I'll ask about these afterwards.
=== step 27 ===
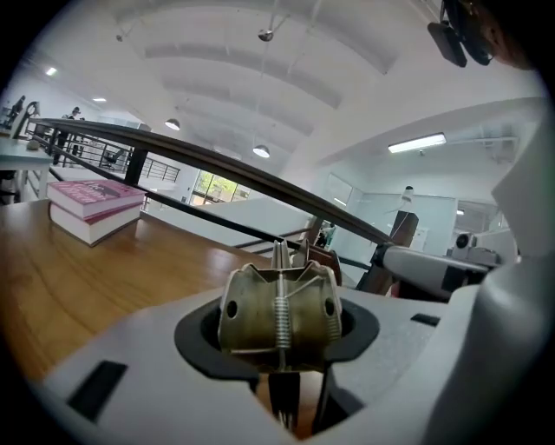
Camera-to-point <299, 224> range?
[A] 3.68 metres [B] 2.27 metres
B
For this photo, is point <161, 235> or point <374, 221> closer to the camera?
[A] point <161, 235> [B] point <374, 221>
A
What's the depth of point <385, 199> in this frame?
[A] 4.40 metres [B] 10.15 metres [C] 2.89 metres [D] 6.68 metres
C
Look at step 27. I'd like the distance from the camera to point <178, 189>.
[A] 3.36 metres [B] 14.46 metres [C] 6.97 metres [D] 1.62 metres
C
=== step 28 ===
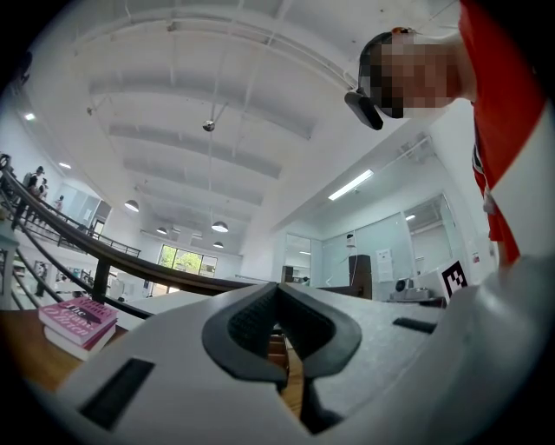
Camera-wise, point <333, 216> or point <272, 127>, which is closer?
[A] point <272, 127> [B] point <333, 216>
A
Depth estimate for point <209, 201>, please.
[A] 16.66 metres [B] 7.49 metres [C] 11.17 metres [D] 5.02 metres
D
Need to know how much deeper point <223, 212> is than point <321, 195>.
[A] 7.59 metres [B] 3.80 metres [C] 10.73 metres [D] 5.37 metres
B
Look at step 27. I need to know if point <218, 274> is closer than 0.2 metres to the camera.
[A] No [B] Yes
A
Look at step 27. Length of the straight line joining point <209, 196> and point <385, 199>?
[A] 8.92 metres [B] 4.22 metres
A
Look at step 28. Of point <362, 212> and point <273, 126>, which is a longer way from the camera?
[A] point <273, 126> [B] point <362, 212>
B
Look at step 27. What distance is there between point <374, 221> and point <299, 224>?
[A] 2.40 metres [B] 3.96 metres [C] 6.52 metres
A
